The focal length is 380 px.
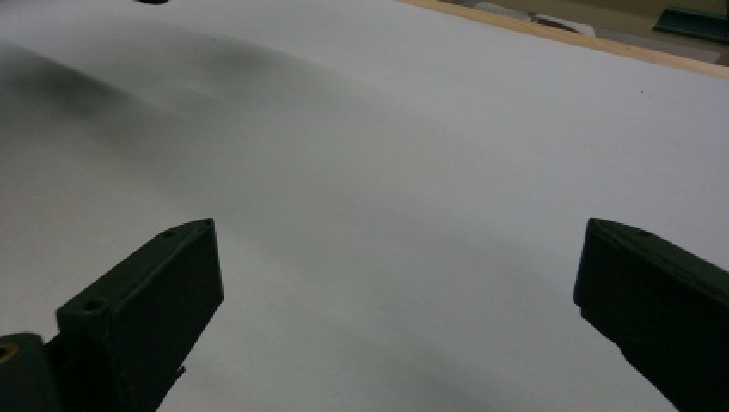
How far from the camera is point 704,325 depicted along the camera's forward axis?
6.3 centimetres

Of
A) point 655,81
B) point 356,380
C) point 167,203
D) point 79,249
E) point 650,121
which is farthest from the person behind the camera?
point 655,81

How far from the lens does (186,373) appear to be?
0.407 feet

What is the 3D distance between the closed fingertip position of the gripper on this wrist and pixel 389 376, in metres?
0.05

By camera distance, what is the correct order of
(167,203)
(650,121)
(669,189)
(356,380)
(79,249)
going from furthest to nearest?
(650,121)
(669,189)
(167,203)
(79,249)
(356,380)

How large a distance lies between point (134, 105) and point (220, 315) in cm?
16.5

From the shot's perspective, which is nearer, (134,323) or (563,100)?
(134,323)

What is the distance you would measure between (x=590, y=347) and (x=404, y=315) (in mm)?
69

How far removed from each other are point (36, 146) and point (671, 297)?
27.2 centimetres

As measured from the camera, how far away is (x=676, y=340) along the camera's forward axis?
6.7 cm

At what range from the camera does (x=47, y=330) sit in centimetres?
12.7

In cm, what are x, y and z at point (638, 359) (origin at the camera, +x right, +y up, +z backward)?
(5.6, -3.1, -7.5)

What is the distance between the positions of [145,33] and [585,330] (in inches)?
14.16

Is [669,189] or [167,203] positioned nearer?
[167,203]

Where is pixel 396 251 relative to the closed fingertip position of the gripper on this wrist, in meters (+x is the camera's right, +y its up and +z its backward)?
(0.005, -0.013, -0.051)

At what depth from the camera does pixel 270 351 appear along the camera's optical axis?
0.13m

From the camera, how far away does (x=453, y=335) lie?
138 mm

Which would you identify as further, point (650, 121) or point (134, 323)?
point (650, 121)

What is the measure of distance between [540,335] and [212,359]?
11.9 centimetres

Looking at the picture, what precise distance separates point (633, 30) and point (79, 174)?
4.846 ft

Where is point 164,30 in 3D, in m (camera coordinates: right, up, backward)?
(-0.166, 0.146, -0.308)

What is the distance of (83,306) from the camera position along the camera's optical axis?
0.186 ft

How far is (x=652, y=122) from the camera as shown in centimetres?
24.5

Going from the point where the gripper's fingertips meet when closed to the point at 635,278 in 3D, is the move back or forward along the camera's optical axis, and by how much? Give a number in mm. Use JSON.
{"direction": "back", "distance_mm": 38}

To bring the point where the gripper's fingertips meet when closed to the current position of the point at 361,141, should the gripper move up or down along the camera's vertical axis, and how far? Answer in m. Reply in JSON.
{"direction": "up", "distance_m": 0.043}

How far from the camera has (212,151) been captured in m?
0.20

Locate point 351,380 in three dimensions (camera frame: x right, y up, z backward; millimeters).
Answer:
(-4, -59, -125)
